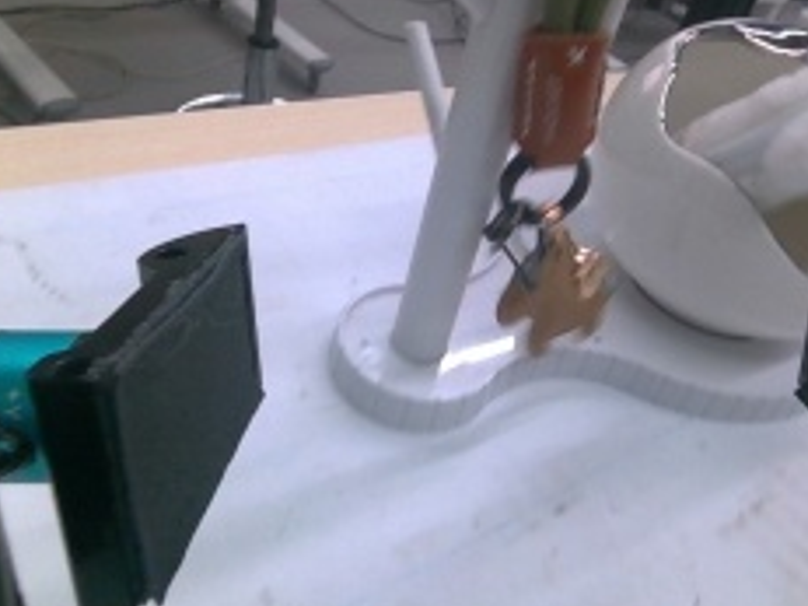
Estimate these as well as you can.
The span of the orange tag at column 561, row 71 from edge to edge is 2.1cm.
